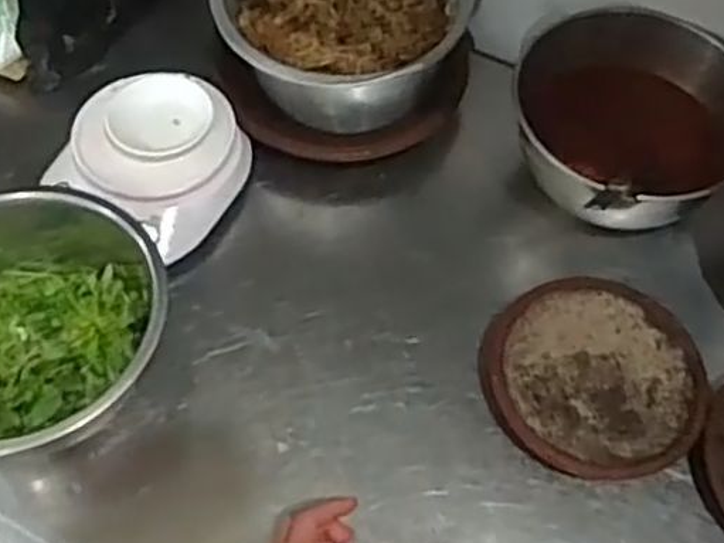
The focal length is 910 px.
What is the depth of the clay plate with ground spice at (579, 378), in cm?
72.1
